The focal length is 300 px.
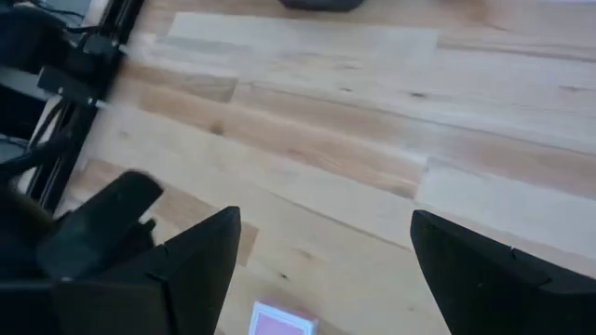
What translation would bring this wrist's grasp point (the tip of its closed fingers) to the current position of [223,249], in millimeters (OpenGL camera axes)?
(-33, -5, 20)

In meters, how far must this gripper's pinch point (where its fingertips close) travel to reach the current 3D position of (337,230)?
0.206

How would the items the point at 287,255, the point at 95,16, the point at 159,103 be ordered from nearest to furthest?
the point at 287,255 < the point at 159,103 < the point at 95,16

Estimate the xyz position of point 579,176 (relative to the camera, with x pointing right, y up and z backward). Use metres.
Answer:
(0.220, -0.006, -0.235)

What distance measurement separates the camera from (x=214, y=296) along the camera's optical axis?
0.084 meters

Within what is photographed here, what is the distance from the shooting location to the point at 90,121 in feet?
1.771

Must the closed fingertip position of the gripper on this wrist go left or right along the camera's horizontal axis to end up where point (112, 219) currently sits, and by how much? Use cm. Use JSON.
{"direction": "left", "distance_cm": 9.3}

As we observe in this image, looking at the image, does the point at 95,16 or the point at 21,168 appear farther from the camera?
the point at 95,16

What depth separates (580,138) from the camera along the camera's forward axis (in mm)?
240

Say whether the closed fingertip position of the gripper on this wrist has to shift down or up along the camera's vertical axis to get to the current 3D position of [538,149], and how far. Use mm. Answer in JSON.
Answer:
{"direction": "up", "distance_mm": 35}

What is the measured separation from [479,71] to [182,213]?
0.378 m

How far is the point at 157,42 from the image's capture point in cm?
50.8

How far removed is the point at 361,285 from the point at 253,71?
293 millimetres

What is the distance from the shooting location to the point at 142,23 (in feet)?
1.778

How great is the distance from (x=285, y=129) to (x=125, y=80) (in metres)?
0.350

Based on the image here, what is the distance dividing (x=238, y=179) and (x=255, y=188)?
2.9cm

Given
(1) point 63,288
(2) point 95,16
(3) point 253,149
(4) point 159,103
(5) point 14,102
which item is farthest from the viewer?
(5) point 14,102

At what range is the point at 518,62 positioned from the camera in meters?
0.270

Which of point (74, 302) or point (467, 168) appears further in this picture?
point (467, 168)

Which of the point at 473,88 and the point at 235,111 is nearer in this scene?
the point at 473,88

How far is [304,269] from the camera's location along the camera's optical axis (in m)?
0.314

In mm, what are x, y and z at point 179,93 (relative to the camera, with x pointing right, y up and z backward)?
(-181, 115, -457)

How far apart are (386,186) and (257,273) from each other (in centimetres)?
16.9

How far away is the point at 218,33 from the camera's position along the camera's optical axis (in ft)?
1.471

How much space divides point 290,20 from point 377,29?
0.398 feet

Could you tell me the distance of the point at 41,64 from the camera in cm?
47.1

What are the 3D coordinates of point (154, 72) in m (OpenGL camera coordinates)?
(-0.239, 0.160, -0.496)
